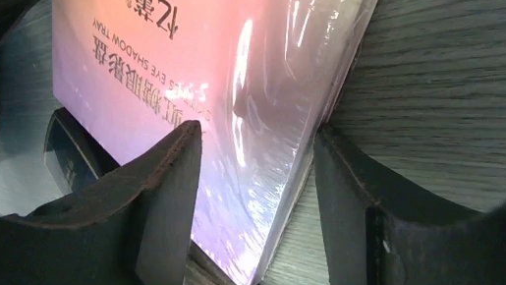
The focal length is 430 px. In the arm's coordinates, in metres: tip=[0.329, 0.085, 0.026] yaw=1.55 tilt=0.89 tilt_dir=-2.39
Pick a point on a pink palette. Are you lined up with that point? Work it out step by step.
Pink palette: pixel (214, 11)
Going straight down, the gripper lands at: (263, 127)
Offset right in the picture: about -0.020 m
Offset up in the picture: about 0.041 m
Picture right, in the arm's axes = (cos(yaw), sin(yaw)) = (cos(1.55), sin(1.55)) = (0.021, 1.000)
Picture up, in the arm's axes = (-sin(yaw), cos(yaw)) = (-1.000, 0.021)
Move = offset right * picture right + offset up * picture up = -0.020 * (0.021, 1.000) + 0.041 * (-1.000, 0.021) = (-0.041, -0.019) m
Goal = tip + move = (0.329, 0.085) + (-0.041, -0.019) = (0.288, 0.066) m
Length of the move = sqrt((-0.041)^2 + (-0.019)^2) = 0.045 m
Lined up (within 0.02 m)? 0.045 >= 0.02, so no
